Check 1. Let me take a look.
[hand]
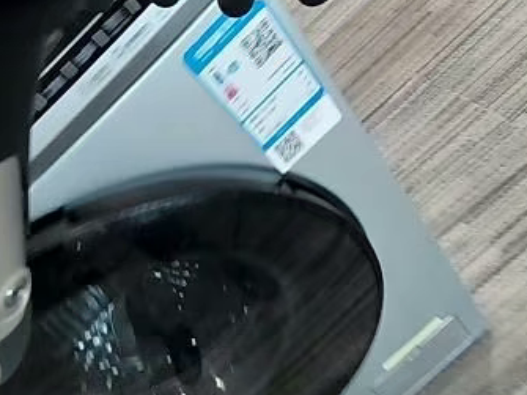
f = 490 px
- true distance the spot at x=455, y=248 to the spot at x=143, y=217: 573 millimeters
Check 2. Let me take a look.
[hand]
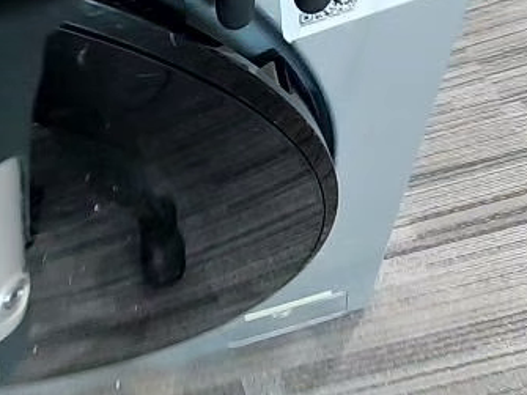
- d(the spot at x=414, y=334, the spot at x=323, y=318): 99 millimeters
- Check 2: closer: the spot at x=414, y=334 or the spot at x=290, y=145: The spot at x=290, y=145
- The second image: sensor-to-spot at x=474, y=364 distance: 553 millimeters
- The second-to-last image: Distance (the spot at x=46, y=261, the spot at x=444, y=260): 412 millimeters
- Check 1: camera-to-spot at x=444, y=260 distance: 554 millimeters
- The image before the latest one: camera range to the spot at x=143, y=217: 325 millimeters
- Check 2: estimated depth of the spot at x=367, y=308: 587 millimeters
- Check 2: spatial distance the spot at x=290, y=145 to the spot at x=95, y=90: 91 millimeters
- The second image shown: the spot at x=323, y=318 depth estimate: 560 millimeters
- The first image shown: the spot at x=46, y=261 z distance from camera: 309 millimeters
